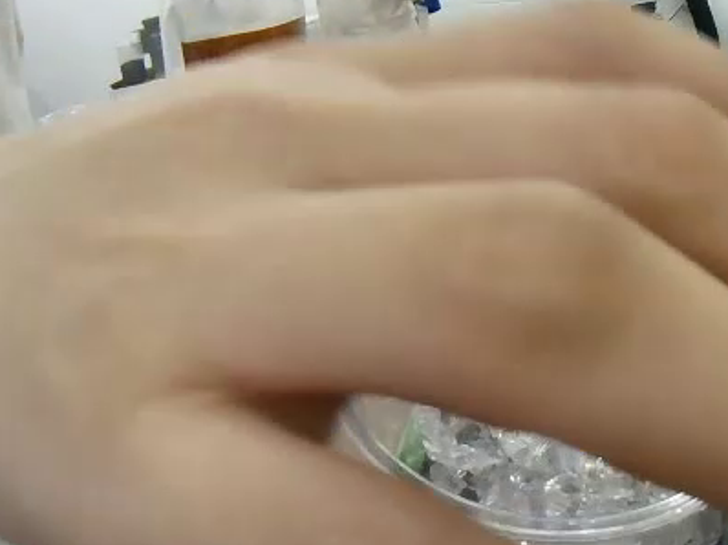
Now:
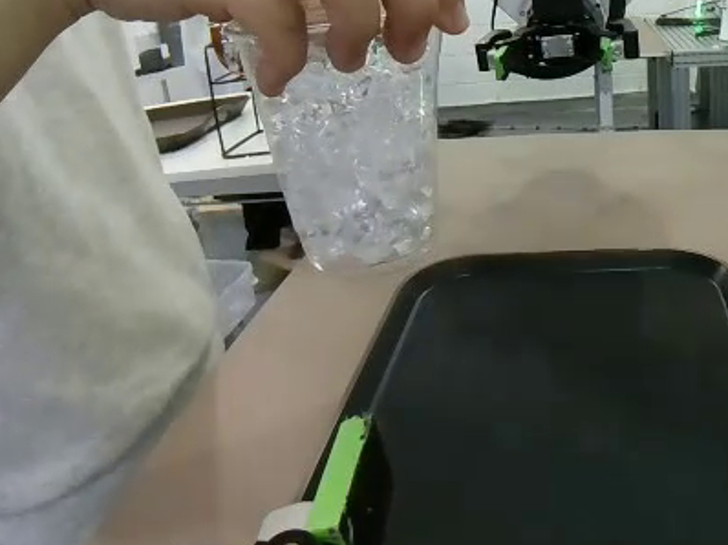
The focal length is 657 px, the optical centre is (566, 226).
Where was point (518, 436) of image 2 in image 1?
out of view
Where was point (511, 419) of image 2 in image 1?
out of view
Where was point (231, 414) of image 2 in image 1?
out of view
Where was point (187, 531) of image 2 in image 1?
out of view
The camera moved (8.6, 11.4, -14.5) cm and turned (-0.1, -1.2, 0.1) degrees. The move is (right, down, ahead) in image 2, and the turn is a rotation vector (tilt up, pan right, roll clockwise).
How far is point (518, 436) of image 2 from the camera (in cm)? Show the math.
In image 1: out of view, so can't triangulate
Estimated depth ≈ 37.1 cm
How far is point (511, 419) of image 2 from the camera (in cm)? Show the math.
In image 1: out of view, so can't triangulate
Estimated depth ≈ 38.3 cm
